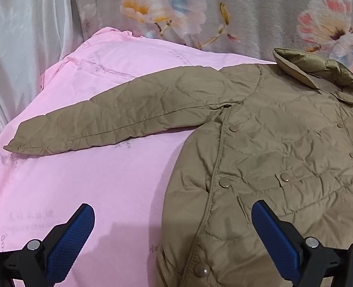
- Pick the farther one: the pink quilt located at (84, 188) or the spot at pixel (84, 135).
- The spot at pixel (84, 135)
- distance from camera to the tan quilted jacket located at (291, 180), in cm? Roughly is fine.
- 19 centimeters
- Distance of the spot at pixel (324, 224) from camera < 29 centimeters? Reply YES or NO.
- YES
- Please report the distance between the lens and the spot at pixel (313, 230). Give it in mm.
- 141 millimeters
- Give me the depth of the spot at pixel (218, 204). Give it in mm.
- 176 millimeters
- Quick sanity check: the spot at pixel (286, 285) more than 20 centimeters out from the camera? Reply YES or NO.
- NO
